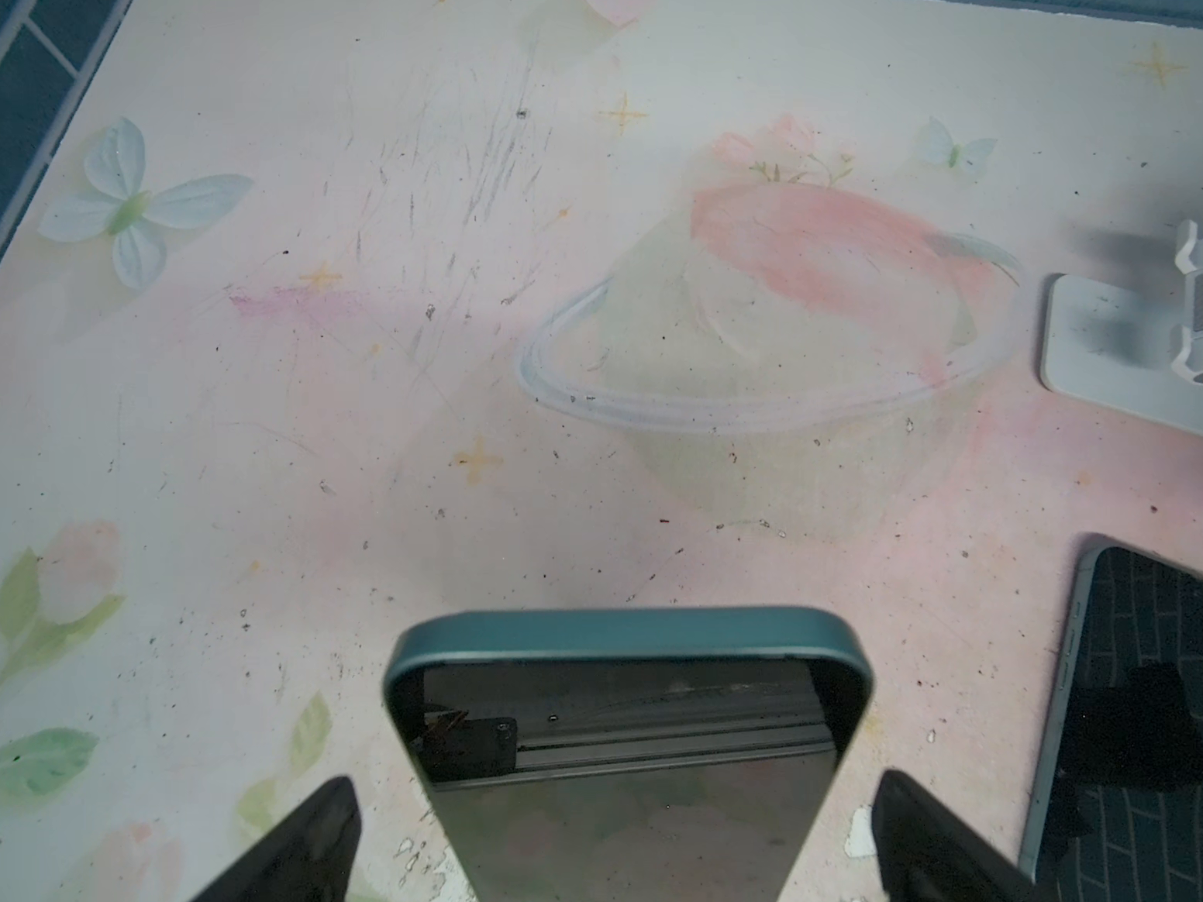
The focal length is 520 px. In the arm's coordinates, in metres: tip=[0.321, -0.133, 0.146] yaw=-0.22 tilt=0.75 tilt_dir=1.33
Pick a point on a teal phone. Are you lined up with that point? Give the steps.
Teal phone: pixel (629, 736)
Going straight down, the gripper lands at: (606, 798)
Error right in the image ≈ 0.002 m
Error up in the image ≈ 0.012 m
Image right, in the arm's axes = (cos(yaw), sin(yaw)) = (cos(-0.22), sin(-0.22)) = (0.976, -0.218)
Image up, in the arm's axes = (-sin(yaw), cos(yaw)) = (0.218, 0.976)
Move = error right · image right + error up · image up = 0.002 · (0.976, -0.218) + 0.012 · (0.218, 0.976) = (0.005, 0.011) m
Target = tip + move = (0.321, -0.133) + (0.005, 0.011) = (0.326, -0.122) m
Length of the move = √(0.005² + 0.011²) = 0.012 m
Lined up (within 0.02 m)? 0.012 < 0.02, so yes
